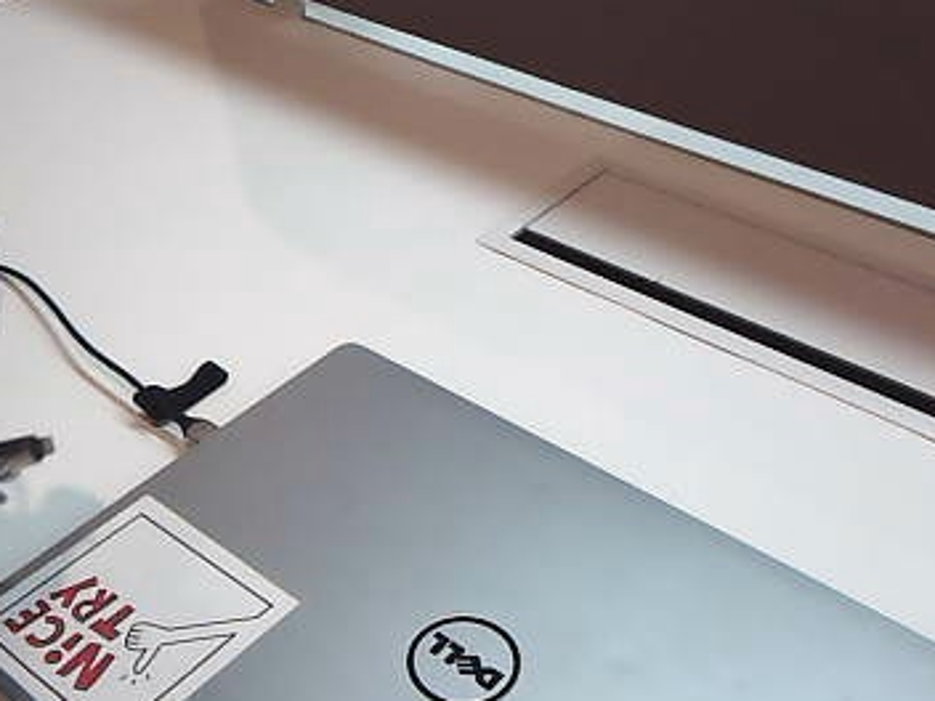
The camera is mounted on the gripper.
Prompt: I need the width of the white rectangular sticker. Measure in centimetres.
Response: 9cm

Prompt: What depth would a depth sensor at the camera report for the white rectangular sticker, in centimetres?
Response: 45cm

